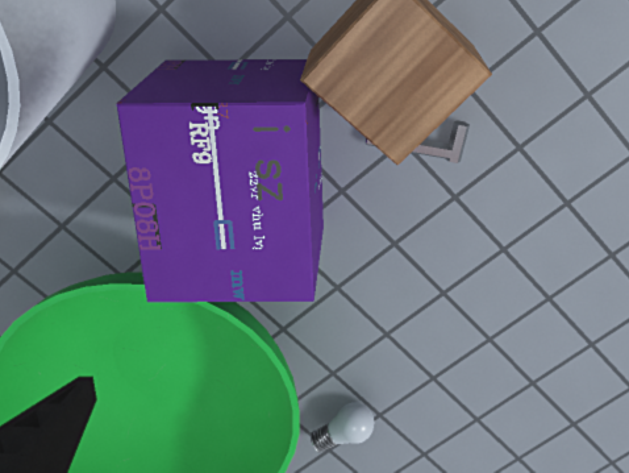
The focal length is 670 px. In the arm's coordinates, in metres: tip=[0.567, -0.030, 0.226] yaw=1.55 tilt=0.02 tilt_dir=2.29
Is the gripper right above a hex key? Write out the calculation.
Hex key: pixel (442, 148)
Going straight down, the gripper lands at: (367, 111)
Gap right in the image ~ 0.034 m
Gap up in the image ~ -0.014 m
Image right, in the arm's axes = (cos(yaw), sin(yaw)) = (cos(1.55), sin(1.55)) = (0.021, 1.000)
Image up, in the arm's axes = (-sin(yaw), cos(yaw)) = (-1.000, 0.021)
Move = gap right * image right + gap up * image up = 0.034 * (0.021, 1.000) + (-0.014) * (-1.000, 0.021) = (0.015, 0.034) m
New position = tip + move = (0.567, -0.030) + (0.015, 0.034) = (0.582, 0.004) m
Length of the move = sqrt(0.015**2 + 0.034**2) = 0.037 m
Lined up (within 0.02 m)? 0.037 >= 0.02, so no
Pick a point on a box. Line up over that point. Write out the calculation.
Box: pixel (225, 179)
Going straight down, the gripper lands at: (367, 111)
Gap right in the image ~ -0.052 m
Gap up in the image ~ -0.007 m
Image right, in the arm's axes = (cos(yaw), sin(yaw)) = (cos(1.55), sin(1.55)) = (0.021, 1.000)
Image up, in the arm's axes = (-sin(yaw), cos(yaw)) = (-1.000, 0.021)
Move = gap right * image right + gap up * image up = -0.052 * (0.021, 1.000) + (-0.007) * (-1.000, 0.021) = (0.006, -0.052) m
New position = tip + move = (0.567, -0.030) + (0.006, -0.052) = (0.573, -0.082) m
Length of the move = sqrt(0.006**2 + (-0.052)**2) = 0.052 m
Lined up before the move (within 0.02 m)? 0.052 >= 0.02, so no
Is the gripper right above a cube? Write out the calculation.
Cube: pixel (394, 66)
Going straight down, the gripper lands at: (367, 111)
Gap right in the image ~ 0.009 m
Gap up in the image ~ 0.033 m
Image right, in the arm's axes = (cos(yaw), sin(yaw)) = (cos(1.55), sin(1.55)) = (0.021, 1.000)
Image up, in the arm's axes = (-sin(yaw), cos(yaw)) = (-1.000, 0.021)
Move = gap right * image right + gap up * image up = 0.009 * (0.021, 1.000) + 0.033 * (-1.000, 0.021) = (-0.033, 0.010) m
New position = tip + move = (0.567, -0.030) + (-0.033, 0.010) = (0.534, -0.020) m
Length of the move = sqrt((-0.033)**2 + 0.010**2) = 0.034 m
Lined up (within 0.02 m)? 0.034 >= 0.02, so no
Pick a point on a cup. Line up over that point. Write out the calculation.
Cup: pixel (33, 29)
Going straight down, the gripper lands at: (367, 111)
Gap right in the image ~ -0.097 m
Gap up in the image ~ 0.054 m
Image right, in the arm's axes = (cos(yaw), sin(yaw)) = (cos(1.55), sin(1.55)) = (0.021, 1.000)
Image up, in the arm's axes = (-sin(yaw), cos(yaw)) = (-1.000, 0.021)
Move = gap right * image right + gap up * image up = -0.097 * (0.021, 1.000) + 0.054 * (-1.000, 0.021) = (-0.056, -0.096) m
New position = tip + move = (0.567, -0.030) + (-0.056, -0.096) = (0.511, -0.126) m
Length of the move = sqrt((-0.056)**2 + (-0.096)**2) = 0.111 m
Lined up before the move (within 0.02 m)? 0.111 >= 0.02, so no
